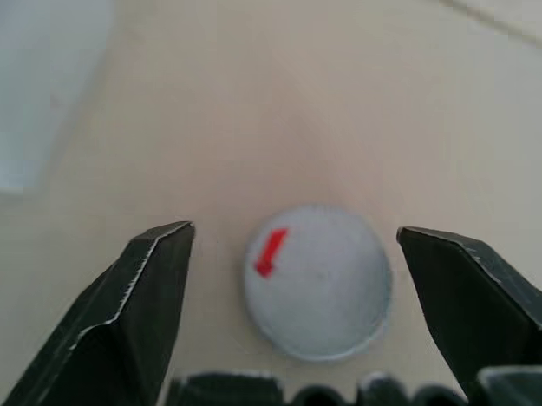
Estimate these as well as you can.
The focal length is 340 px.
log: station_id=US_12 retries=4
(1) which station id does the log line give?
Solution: the station id is US_12.
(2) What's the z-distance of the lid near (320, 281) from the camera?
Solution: 110 millimetres.
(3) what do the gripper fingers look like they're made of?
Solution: they look like they're made of black plastic or rubber.
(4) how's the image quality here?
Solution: a bit soft and blurry
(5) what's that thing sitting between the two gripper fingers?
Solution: it's a round, pale grey disc, maybe a lid or cap.
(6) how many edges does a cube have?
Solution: a cube has 12 edges.
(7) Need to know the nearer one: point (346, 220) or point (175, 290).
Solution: Point (175, 290).
